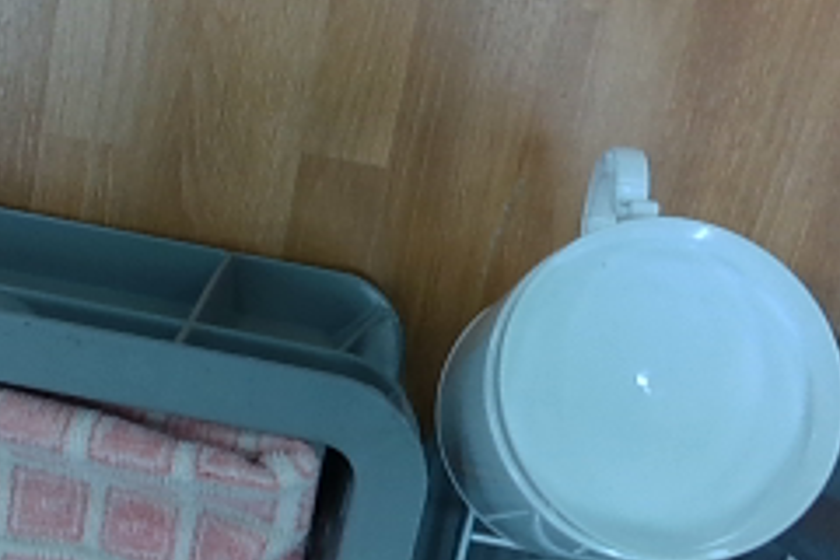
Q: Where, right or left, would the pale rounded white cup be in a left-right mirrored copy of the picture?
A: Left
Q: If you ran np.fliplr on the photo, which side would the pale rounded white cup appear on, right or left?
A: Left
